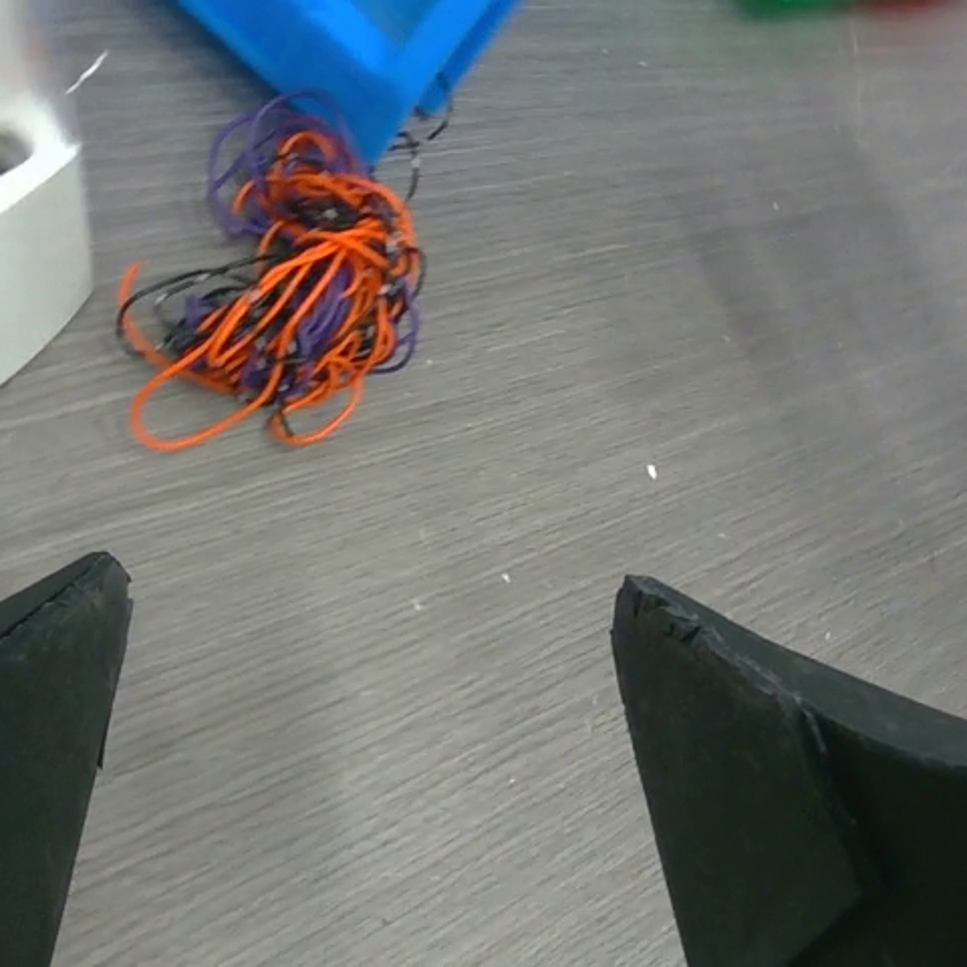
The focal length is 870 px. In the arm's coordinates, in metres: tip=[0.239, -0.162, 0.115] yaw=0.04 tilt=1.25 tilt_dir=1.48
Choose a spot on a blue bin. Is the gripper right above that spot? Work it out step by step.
Blue bin: at (377, 51)
Going straight down, the gripper lands at: (232, 676)
Gap right in the image ≈ 0.020 m
Gap up in the image ≈ 0.177 m
Image right, in the arm's axes = (cos(yaw), sin(yaw)) = (cos(0.04), sin(0.04)) = (0.999, 0.040)
Image up, in the arm's axes = (-sin(yaw), cos(yaw)) = (-0.040, 0.999)
Move = gap right × image right + gap up × image up = 0.020 × (0.999, 0.040) + 0.177 × (-0.040, 0.999) = (0.013, 0.178) m
Target = tip + move = (0.239, -0.162) + (0.013, 0.178) = (0.252, 0.016) m
Length of the move = √(0.013² + 0.178²) = 0.178 m
Lined up (within 0.02 m)? 0.178 ≥ 0.02, so no
